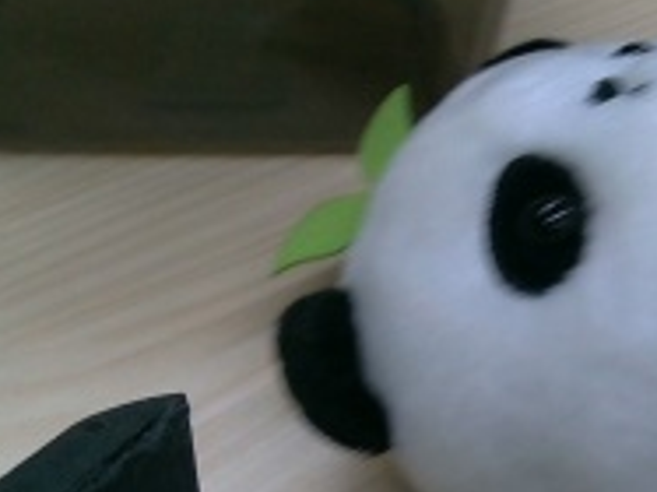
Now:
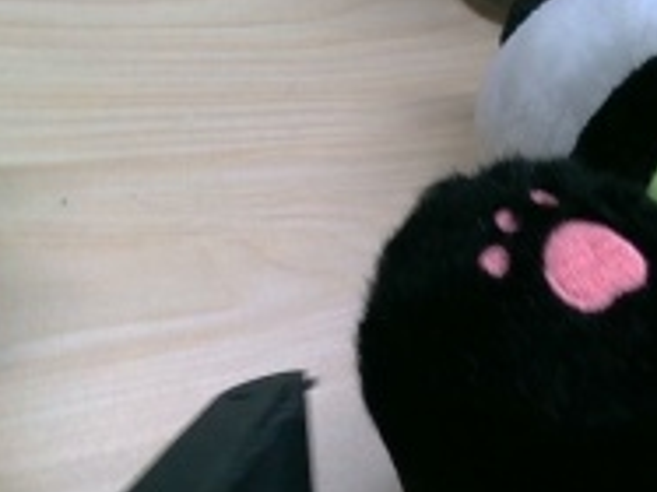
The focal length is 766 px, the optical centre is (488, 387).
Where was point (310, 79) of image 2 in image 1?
out of view
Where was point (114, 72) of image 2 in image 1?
out of view
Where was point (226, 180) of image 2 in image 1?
out of view
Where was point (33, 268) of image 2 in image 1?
out of view
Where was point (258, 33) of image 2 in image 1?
out of view
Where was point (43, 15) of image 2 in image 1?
out of view
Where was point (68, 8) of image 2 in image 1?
out of view
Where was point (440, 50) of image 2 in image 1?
out of view
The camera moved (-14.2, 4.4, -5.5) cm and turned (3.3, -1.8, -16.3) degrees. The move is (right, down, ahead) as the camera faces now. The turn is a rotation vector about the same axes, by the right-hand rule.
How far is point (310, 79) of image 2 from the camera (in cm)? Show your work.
Same point in image 1: out of view, so can't triangulate
Depth by eye ≈ 26.7 cm
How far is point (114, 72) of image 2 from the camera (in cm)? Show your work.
Same point in image 1: out of view, so can't triangulate
Depth by eye ≈ 24.2 cm
